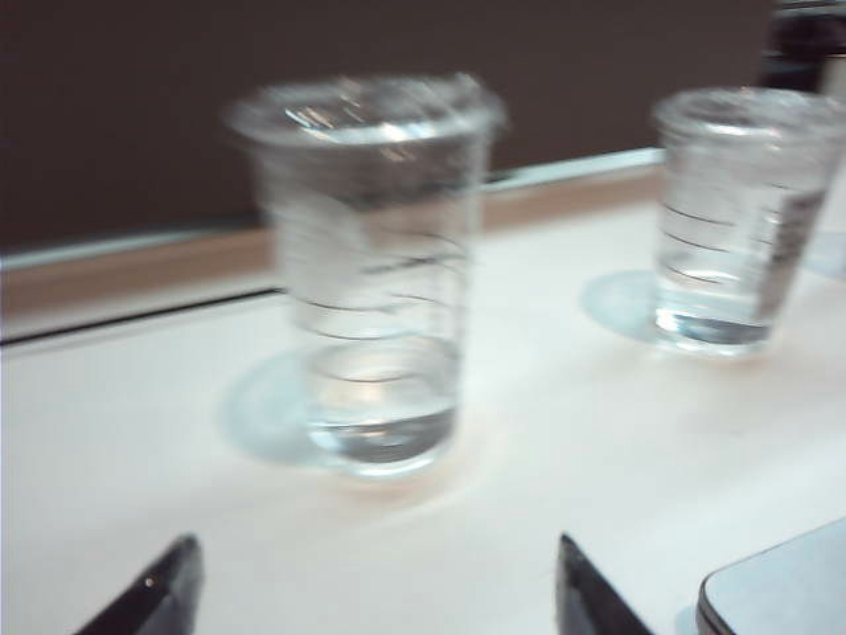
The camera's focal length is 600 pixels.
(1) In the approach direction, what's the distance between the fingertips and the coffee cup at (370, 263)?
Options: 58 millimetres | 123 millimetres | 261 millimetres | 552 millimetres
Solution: 123 millimetres
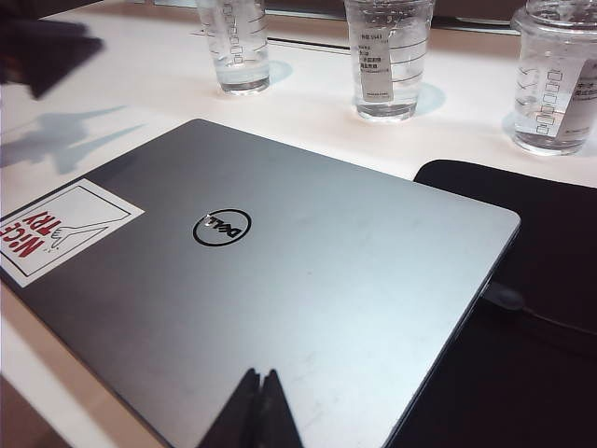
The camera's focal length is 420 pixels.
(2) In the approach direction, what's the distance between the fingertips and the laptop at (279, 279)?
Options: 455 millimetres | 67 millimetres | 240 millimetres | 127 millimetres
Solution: 127 millimetres
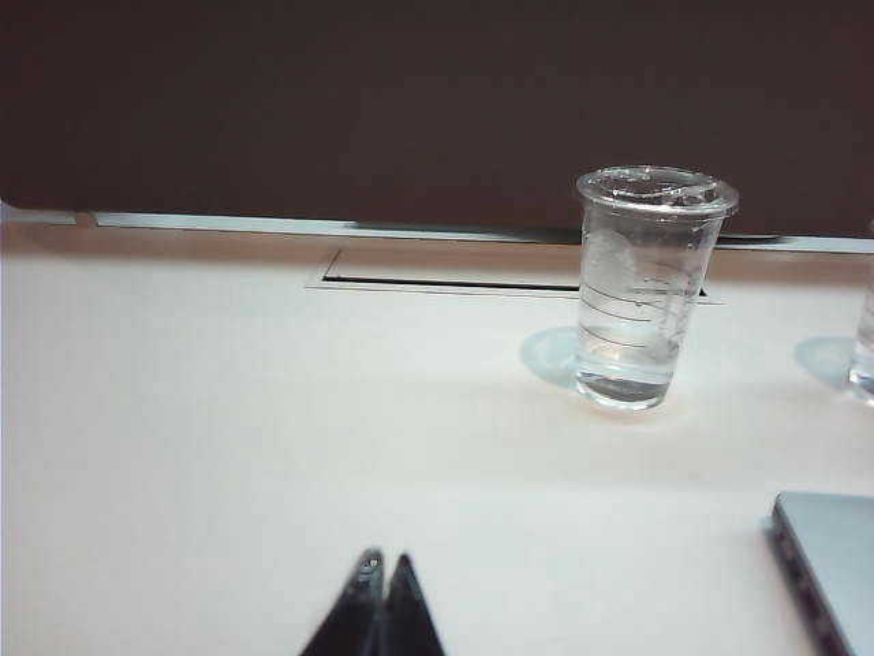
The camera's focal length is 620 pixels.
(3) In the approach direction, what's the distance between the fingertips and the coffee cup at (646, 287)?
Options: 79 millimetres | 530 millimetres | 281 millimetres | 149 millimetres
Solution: 281 millimetres
